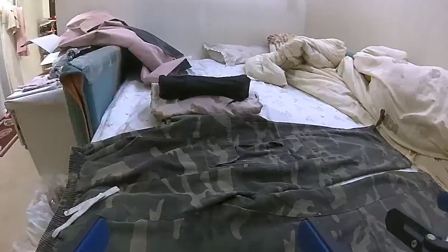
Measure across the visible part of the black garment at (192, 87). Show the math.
Physical span: about 26.4 cm
Opposite edges: (159, 87), (249, 87)
Span in the image = 249 - 159 = 90 px
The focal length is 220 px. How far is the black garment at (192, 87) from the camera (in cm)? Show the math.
Distance from the camera = focal length * physical span / span in the image = 220 * 26.4 / 90 = 64.5 cm
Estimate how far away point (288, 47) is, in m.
1.009
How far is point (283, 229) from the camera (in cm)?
32.3
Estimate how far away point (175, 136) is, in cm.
53.6
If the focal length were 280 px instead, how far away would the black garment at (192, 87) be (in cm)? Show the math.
Distance from the camera = focal length * physical span / span in the image = 280 * 26.4 / 90 = 82.1 cm
